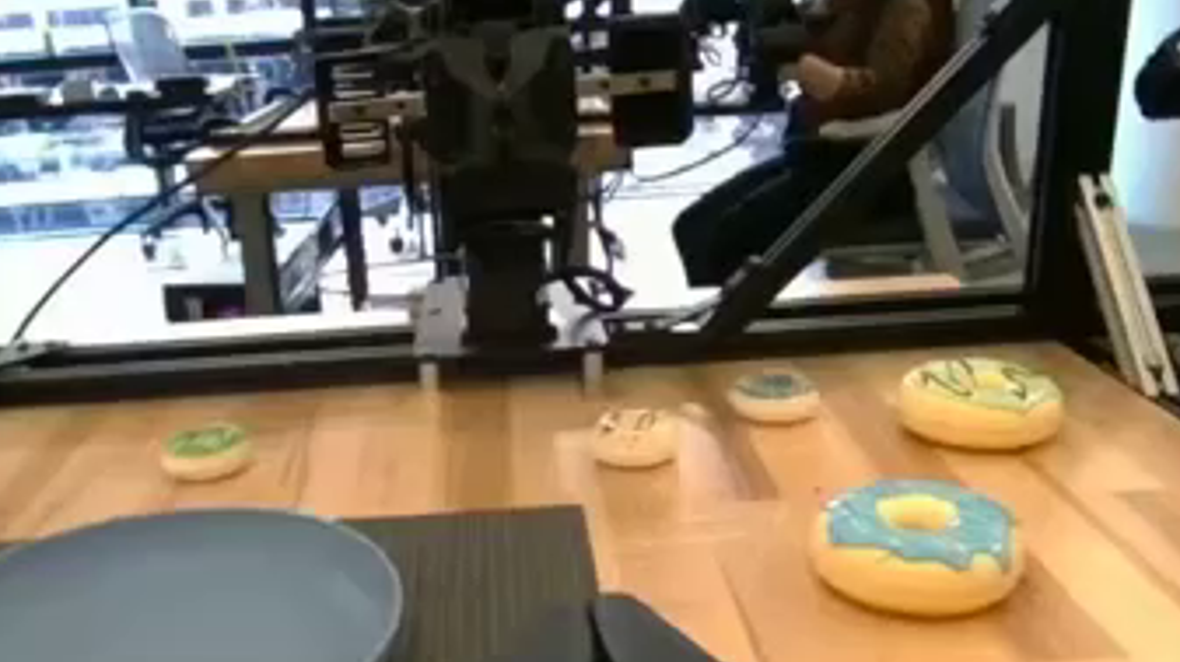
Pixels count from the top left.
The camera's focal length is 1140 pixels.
I'm curious how wide the white donut seen at (x=978, y=404) is. Measure in mm. 80 mm
